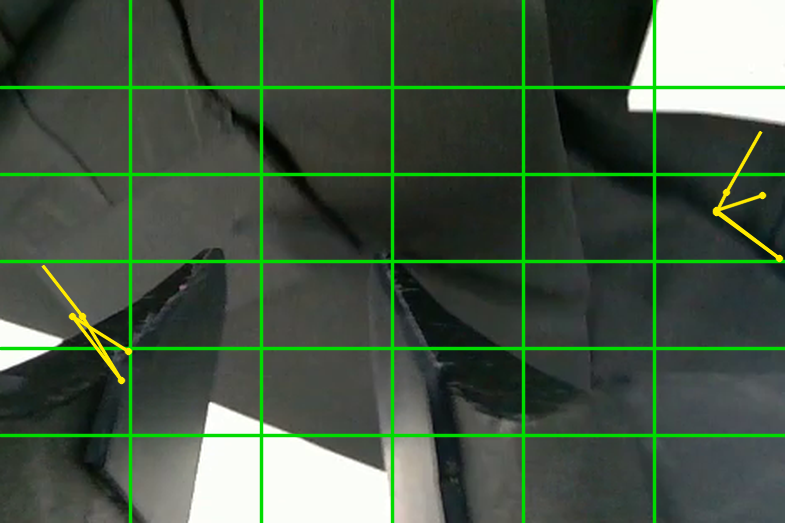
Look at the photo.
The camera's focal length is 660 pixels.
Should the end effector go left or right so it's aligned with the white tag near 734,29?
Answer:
right
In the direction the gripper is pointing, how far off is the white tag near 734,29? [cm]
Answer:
Approximately 0.8 cm.
